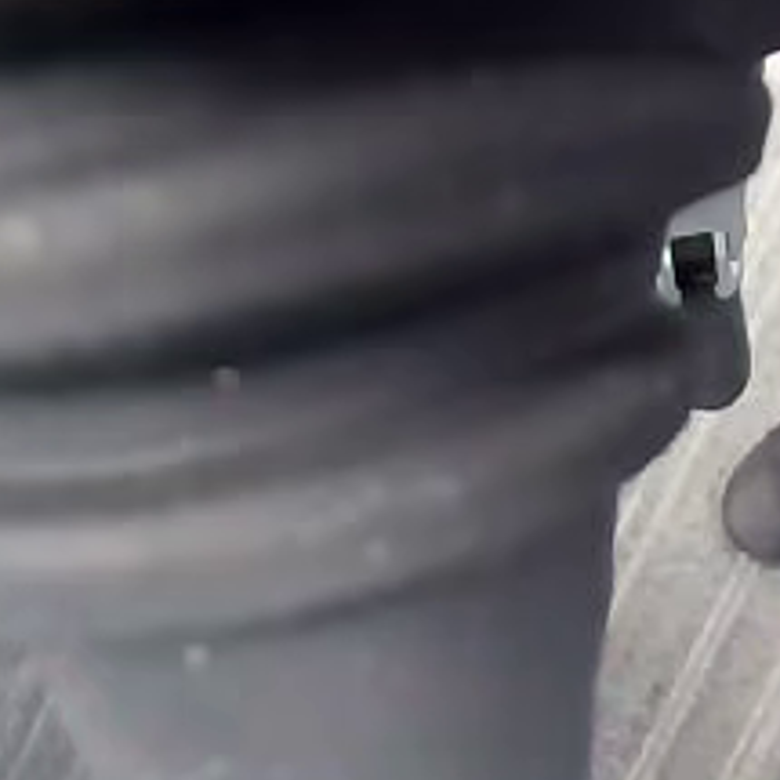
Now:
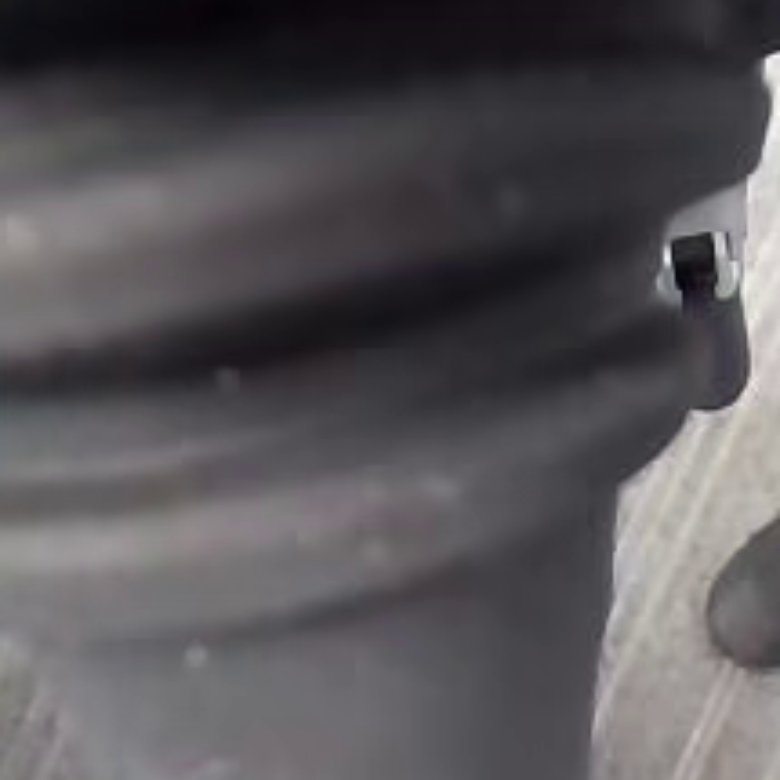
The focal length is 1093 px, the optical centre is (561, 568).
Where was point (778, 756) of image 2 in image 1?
out of view
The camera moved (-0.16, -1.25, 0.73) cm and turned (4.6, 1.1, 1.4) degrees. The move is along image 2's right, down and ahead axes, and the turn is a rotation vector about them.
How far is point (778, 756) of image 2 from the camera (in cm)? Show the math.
Match in image 1: out of view, so can't triangulate
Depth by eye ≈ 58.0 cm
